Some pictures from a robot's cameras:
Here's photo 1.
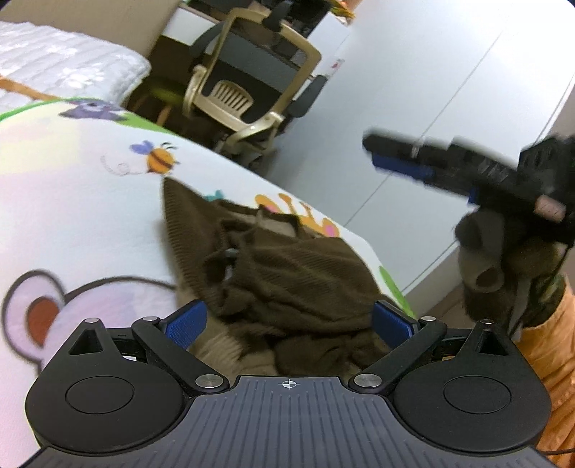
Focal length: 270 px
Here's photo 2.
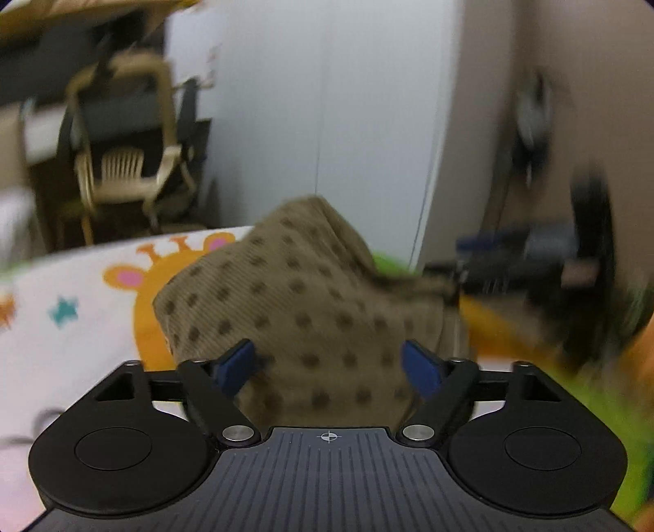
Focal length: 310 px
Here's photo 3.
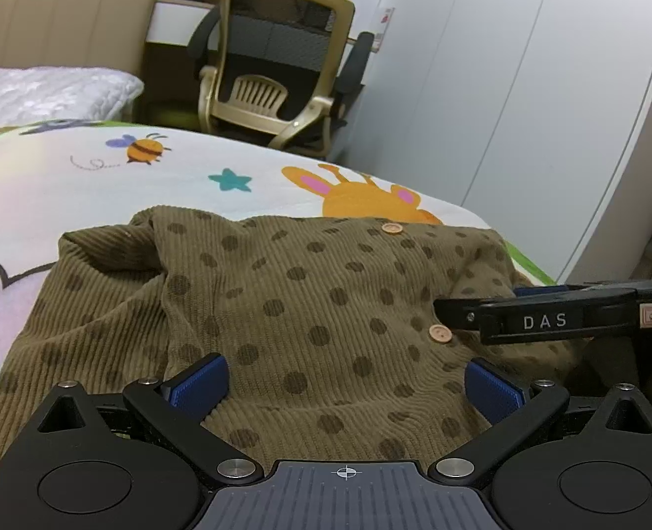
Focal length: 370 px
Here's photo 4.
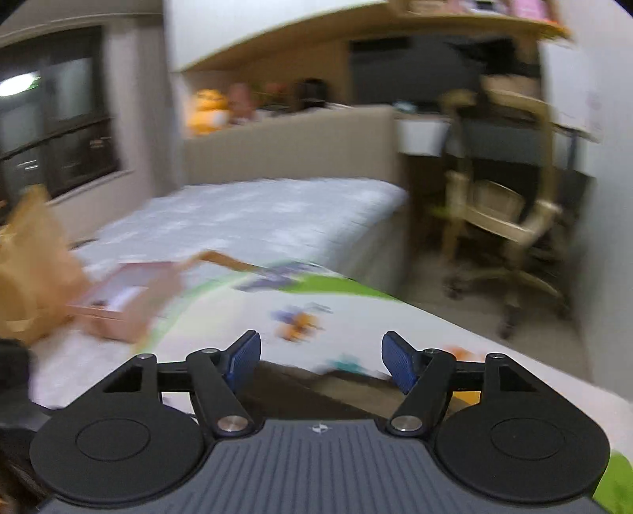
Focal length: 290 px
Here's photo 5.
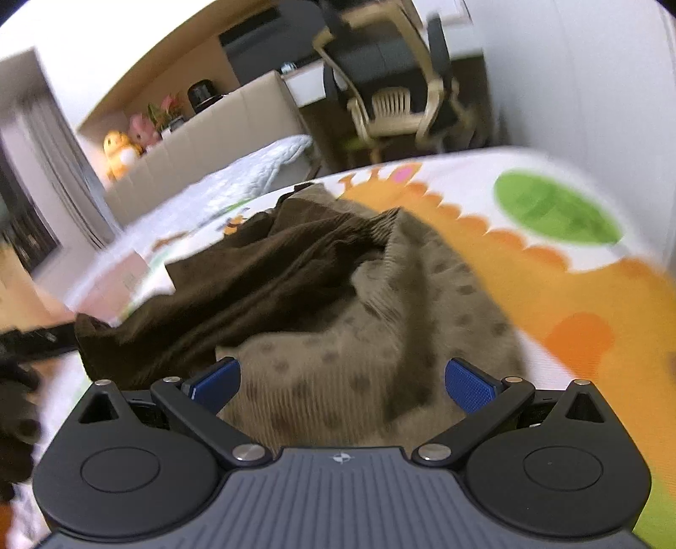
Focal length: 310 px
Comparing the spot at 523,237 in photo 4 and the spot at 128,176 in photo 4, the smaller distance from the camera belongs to the spot at 523,237 in photo 4.
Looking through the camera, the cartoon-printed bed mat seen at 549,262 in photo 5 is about 199 millimetres away.
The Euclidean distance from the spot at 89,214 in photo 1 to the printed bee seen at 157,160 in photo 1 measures 140 millimetres.
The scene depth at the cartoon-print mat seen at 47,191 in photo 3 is 233 millimetres.
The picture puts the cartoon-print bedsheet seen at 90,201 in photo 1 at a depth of 199 millimetres.
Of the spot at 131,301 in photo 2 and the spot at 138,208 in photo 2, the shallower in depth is the spot at 131,301 in photo 2.
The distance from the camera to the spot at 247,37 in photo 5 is 1326 millimetres.
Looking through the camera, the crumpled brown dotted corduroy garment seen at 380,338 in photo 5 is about 173 millimetres away.
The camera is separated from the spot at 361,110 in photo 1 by 1150 millimetres.
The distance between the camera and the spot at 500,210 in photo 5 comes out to 270 millimetres.
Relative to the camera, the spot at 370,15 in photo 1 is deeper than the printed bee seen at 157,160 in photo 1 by 870 millimetres.
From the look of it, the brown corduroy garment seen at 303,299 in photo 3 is 168 millimetres from the camera.
